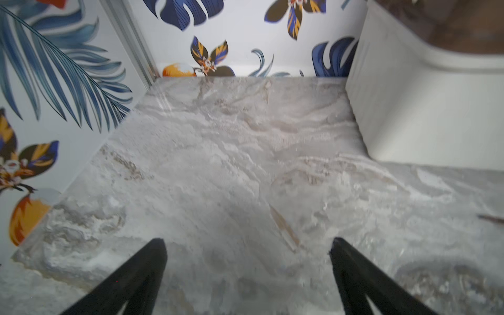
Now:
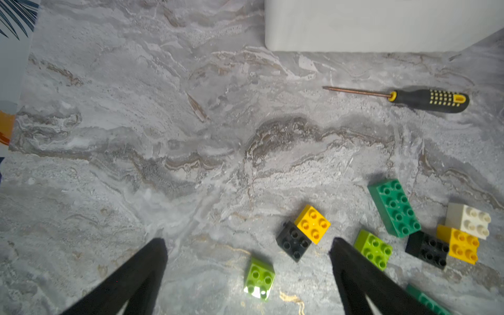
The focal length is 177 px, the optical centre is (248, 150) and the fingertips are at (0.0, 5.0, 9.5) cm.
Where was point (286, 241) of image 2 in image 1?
out of view
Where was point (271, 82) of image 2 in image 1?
[389, 200]
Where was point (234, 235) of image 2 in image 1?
out of view
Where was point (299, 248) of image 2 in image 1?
out of view
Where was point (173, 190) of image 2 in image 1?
out of view
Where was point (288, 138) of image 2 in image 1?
[463, 310]
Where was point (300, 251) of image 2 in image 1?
out of view
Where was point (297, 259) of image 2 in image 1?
out of view
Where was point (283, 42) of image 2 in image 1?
[400, 152]
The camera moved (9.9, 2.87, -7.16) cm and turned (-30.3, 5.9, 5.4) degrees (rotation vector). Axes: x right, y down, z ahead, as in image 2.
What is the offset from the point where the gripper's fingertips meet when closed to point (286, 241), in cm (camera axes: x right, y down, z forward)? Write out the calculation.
Match in image 1: out of view, so can't triangulate
Depth ~ 22.4 cm
Right of the camera ~ 4.8 cm
Down from the camera ~ 10.8 cm
From the fingertips = (right, down, depth) - fingertips = (4.8, 10.8, 22.4) - (0.0, 5.0, 9.5) = (4.8, 5.8, 12.9) cm
Between the fingers? no
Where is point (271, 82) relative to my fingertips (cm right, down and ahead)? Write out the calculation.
Match in image 1: (389, 200)
Lens distortion: small
Corrected for the turn = (389, 200) rotated by (30.3, -5.9, -5.4) degrees = (362, 92)
Parallax in x = 362 - 271 = 91 px
Pixels from centre = 362 - 248 = 114 px
Depth = (focal length * move right - pixels from centre * move ahead) / parallax = (177 * 9.9 - 114 * (-7.16)) / 91 = (1752.3 - (-816.24)) / 91 = 2568.54 / 91 = 28.2 cm
Right of the camera ~ 3.7 cm
Down from the camera ~ -10.1 cm
From the fingertips = (right, down, depth) - fingertips = (3.7, -10.1, 28.2) - (0.0, 5.0, 9.5) = (3.7, -15.1, 18.7) cm
Between the fingers? no
